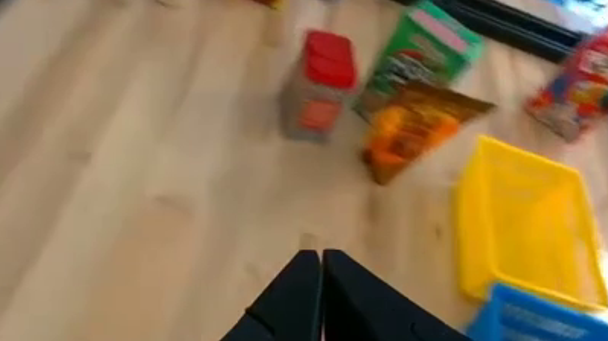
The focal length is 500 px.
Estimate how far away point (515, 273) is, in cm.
44.9
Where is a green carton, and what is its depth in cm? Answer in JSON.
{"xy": [433, 47], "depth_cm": 42.8}
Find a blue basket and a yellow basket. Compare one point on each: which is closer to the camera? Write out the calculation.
Blue basket: pixel (521, 321), depth: about 37.7 cm
Yellow basket: pixel (524, 219), depth: about 49.2 cm
Comparison: 37.7 < 49.2
Answer: blue basket
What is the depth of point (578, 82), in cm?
55.5
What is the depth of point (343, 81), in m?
0.415
